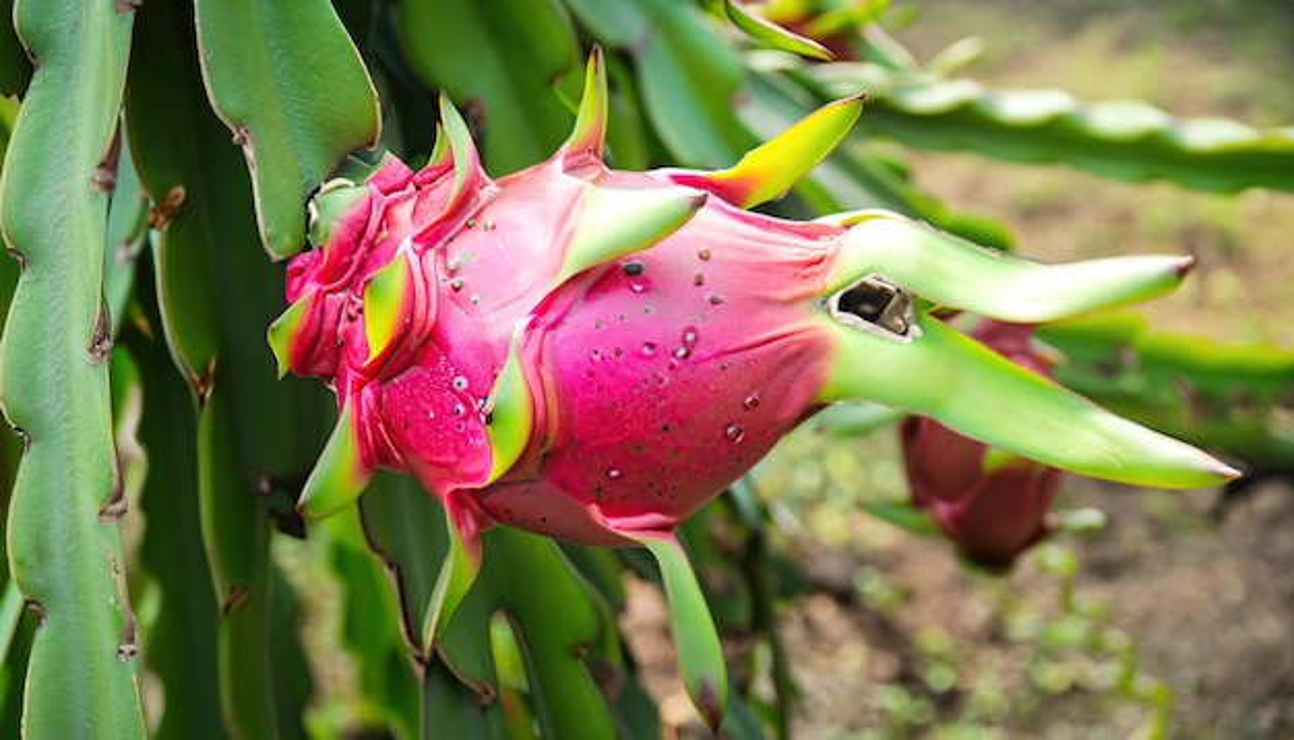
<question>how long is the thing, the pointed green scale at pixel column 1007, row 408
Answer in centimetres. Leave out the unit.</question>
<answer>8.4</answer>
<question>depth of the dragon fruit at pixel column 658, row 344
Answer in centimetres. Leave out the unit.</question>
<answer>48.8</answer>
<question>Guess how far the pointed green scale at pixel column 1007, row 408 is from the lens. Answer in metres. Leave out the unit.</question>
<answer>0.457</answer>
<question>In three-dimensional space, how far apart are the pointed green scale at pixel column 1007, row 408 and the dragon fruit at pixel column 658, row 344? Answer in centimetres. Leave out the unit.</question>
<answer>7.8</answer>
